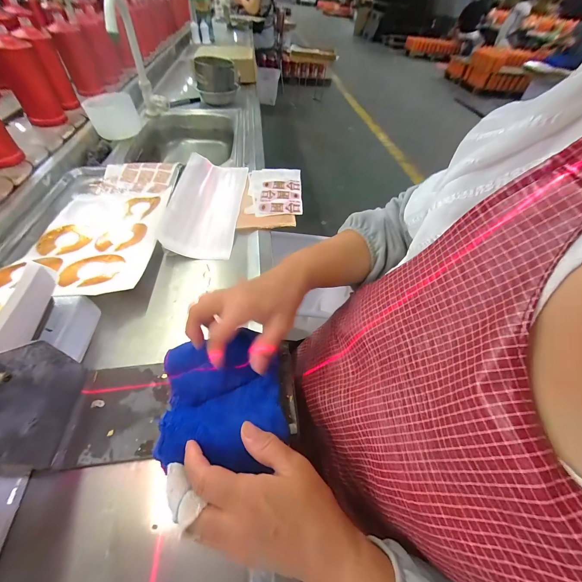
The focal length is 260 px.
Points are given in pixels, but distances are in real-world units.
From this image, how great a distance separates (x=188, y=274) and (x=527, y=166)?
413 millimetres

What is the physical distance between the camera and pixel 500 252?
0.166 m

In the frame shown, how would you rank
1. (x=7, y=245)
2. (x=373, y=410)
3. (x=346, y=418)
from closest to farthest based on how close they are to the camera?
(x=373, y=410), (x=346, y=418), (x=7, y=245)

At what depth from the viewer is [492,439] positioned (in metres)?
0.139

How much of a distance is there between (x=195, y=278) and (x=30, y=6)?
2.189m

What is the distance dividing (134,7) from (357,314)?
2001mm

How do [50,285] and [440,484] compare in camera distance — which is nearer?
[440,484]

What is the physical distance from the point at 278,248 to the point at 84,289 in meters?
0.768

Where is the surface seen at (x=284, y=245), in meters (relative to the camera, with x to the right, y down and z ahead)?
(-0.029, -0.188, 1.072)

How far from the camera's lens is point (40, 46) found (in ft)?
2.235

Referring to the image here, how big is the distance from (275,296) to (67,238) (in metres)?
0.452

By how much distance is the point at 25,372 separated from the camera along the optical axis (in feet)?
0.752

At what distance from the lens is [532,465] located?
124mm

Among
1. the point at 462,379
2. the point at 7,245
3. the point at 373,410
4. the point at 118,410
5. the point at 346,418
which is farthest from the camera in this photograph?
the point at 7,245

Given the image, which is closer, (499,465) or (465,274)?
(499,465)

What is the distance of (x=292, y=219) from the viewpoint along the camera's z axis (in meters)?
0.516

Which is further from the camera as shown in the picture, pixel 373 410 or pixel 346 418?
pixel 346 418

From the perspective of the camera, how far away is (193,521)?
19.0cm

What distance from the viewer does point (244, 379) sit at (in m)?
0.291

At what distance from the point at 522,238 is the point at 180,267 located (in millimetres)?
428

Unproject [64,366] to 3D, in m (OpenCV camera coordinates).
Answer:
(-0.240, 0.080, 0.271)

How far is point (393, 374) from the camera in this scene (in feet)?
0.729

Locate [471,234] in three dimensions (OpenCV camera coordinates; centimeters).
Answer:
(12.7, -4.0, 18.1)
